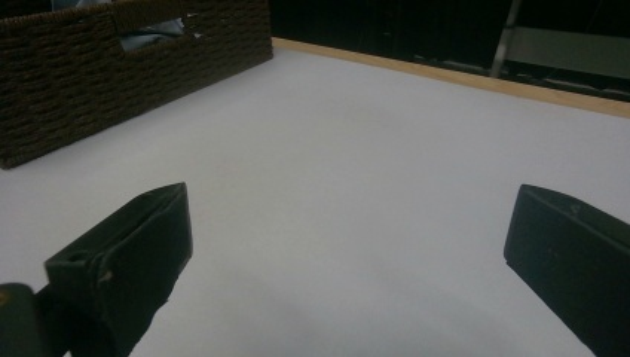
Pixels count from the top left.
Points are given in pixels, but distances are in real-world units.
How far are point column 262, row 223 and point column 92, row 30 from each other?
0.271 m

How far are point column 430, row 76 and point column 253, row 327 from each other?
0.441 m

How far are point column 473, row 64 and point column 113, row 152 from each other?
2.185 m

